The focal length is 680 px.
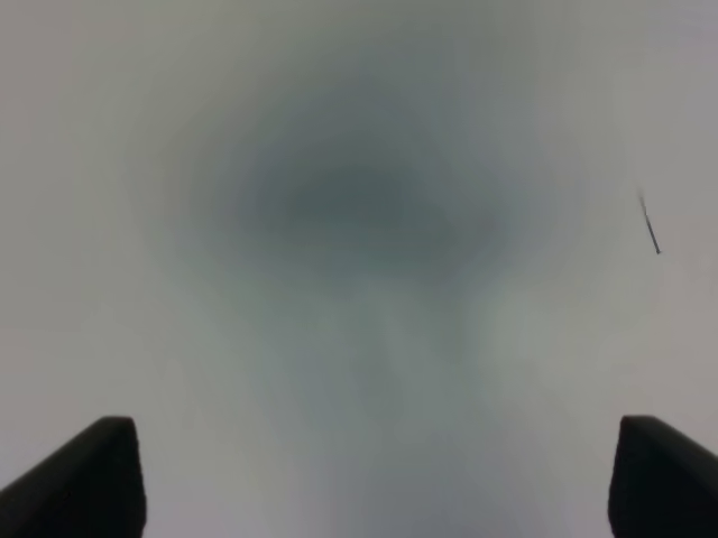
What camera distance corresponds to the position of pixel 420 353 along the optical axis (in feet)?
1.124

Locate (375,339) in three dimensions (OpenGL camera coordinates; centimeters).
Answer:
(0.5, -3.3, -34.4)

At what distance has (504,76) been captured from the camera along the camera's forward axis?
0.326m

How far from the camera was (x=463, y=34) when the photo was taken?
12.82 inches

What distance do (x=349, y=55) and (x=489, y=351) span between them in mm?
161

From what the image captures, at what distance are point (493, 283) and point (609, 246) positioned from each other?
0.190 feet

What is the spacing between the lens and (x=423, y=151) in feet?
1.093

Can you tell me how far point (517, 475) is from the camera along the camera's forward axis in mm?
343

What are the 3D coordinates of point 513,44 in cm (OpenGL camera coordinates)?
(7.0, 10.9, -32.5)

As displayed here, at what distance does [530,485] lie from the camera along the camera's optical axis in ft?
1.126

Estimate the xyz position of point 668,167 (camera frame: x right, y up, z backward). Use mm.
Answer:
(143, 50, -325)

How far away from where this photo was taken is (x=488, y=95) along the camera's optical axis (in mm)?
328

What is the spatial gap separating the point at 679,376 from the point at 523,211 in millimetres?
110

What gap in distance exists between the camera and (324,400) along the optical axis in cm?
34.8

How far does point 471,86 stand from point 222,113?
123mm

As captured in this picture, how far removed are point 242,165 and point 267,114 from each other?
2.8cm

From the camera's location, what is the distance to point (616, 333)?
334 mm

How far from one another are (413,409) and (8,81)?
10.32 inches
